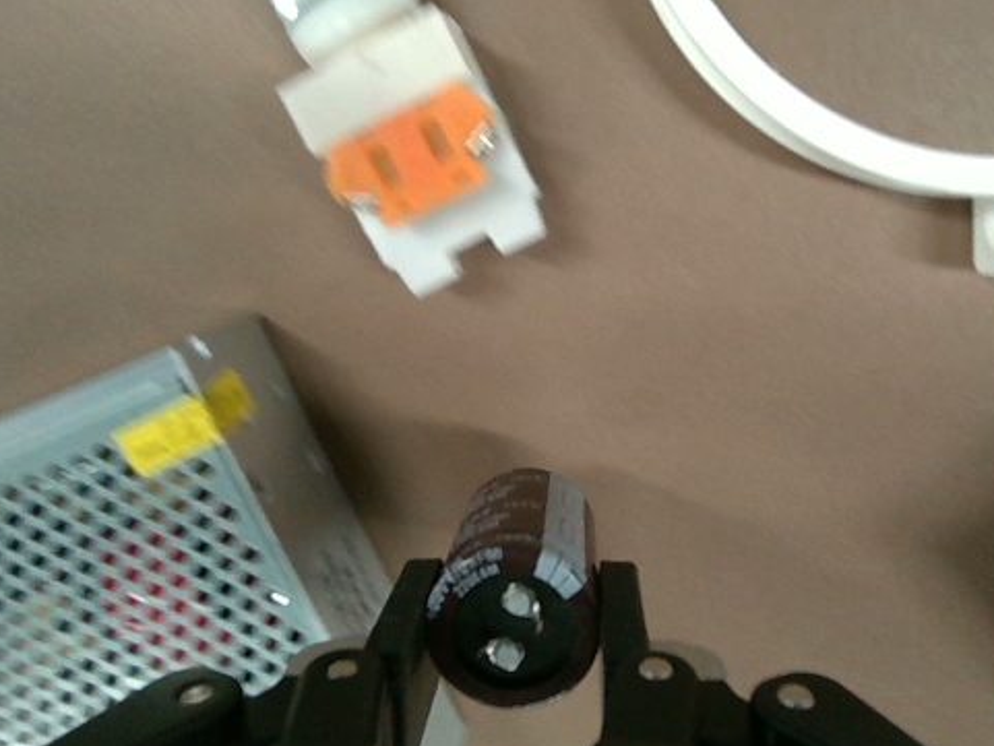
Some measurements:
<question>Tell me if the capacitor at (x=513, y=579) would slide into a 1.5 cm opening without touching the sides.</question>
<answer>no</answer>
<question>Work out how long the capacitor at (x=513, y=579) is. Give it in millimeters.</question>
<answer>It's 46 mm long.</answer>
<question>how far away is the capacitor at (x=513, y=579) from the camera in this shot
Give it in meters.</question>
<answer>0.14 m, roughly.</answer>
